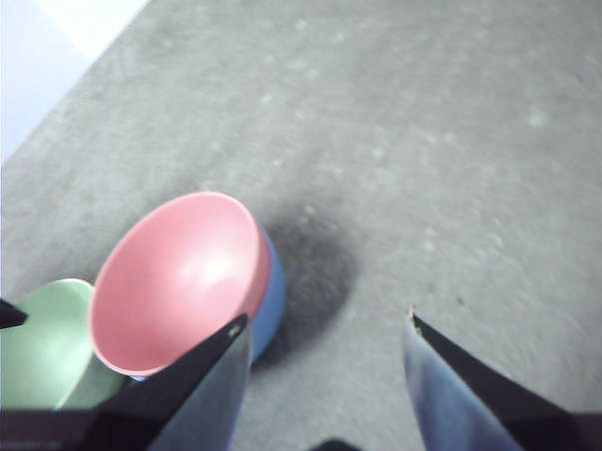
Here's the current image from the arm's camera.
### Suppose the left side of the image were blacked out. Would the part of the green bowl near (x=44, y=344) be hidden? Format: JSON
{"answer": "yes"}

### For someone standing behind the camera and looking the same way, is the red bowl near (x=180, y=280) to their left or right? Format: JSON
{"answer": "left"}

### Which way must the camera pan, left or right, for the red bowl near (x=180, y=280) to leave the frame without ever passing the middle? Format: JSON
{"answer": "right"}

